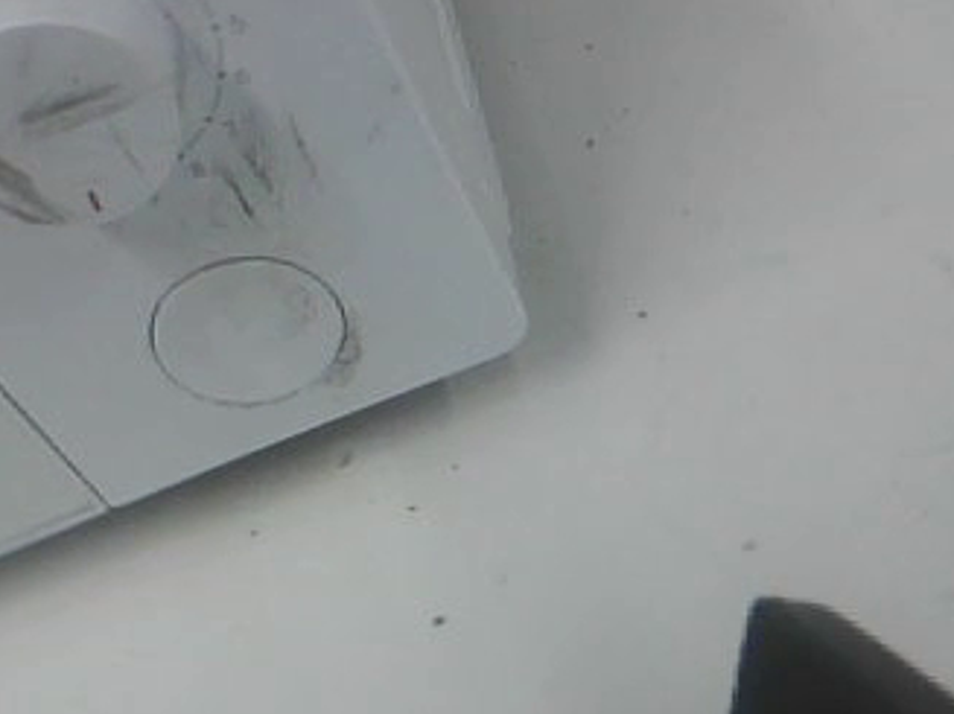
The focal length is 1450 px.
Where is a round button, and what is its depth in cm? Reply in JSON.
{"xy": [240, 333], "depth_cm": 26.6}
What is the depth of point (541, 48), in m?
0.37
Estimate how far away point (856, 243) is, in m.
0.28
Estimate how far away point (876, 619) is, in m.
0.23
